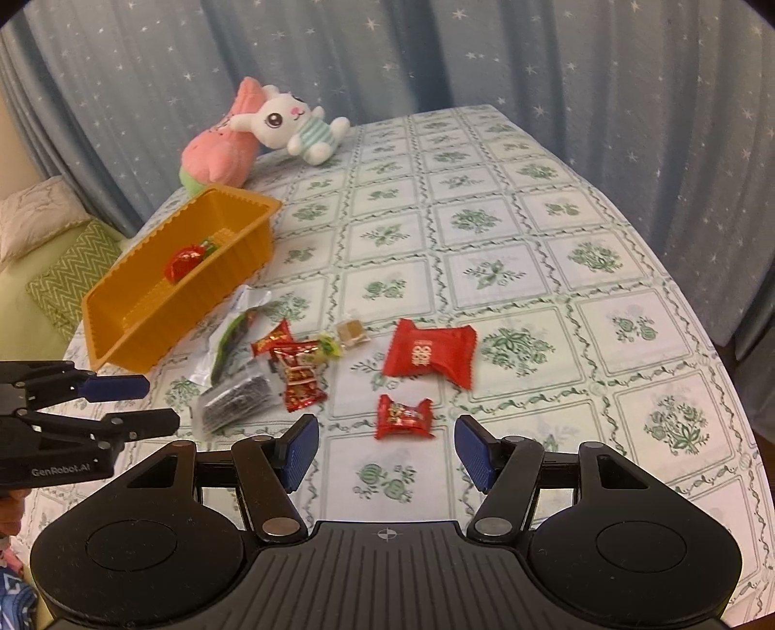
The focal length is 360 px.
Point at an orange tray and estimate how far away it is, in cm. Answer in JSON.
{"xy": [146, 335], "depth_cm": 31.3}
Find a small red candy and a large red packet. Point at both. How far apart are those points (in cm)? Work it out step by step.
Small red candy: pixel (405, 417), depth ≈ 22.8 cm
Large red packet: pixel (429, 354), depth ≈ 24.5 cm
Gap in the image plane ≈ 4.3 cm
Depth gap = 24.5 - 22.8 = 1.7 cm
Distance = sqrt(gap in the image plane^2 + depth gap^2) = sqrt(4.3^2 + 1.7^2) = 4.6 cm
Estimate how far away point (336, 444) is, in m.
0.24
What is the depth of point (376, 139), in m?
0.60
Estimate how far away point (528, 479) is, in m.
0.07
